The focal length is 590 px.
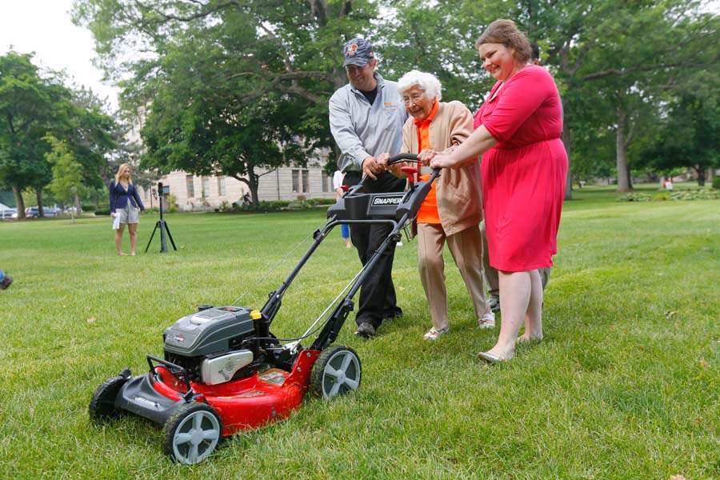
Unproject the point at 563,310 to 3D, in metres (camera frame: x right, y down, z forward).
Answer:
(1.73, 0.60, 5.00)

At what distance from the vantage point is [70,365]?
3.87 m

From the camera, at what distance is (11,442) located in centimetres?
265

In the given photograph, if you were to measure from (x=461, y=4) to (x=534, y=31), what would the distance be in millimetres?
8118

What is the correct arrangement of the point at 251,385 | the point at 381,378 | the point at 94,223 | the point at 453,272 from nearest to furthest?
the point at 251,385, the point at 381,378, the point at 453,272, the point at 94,223

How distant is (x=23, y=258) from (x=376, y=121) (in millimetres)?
10236

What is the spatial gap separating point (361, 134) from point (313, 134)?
33.4m

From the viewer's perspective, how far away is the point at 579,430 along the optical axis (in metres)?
2.57

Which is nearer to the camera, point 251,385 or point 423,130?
point 251,385

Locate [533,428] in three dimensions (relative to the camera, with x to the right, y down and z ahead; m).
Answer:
(0.77, 0.84, 2.61)

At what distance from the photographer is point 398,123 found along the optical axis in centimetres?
469

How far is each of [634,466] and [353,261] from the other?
694 cm

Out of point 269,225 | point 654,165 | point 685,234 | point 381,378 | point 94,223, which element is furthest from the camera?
point 654,165

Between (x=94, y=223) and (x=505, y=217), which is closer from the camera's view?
(x=505, y=217)

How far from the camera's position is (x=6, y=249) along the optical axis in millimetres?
14914

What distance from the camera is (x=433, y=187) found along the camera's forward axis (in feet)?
14.4

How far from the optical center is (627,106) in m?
41.2

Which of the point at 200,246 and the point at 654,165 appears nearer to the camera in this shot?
the point at 200,246

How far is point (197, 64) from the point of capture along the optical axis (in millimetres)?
25922

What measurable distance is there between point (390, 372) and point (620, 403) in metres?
1.29

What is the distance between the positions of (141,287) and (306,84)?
27.1 metres

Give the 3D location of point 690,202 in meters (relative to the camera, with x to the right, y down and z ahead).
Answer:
(15.03, -1.73, 26.81)

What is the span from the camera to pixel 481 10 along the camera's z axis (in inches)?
970
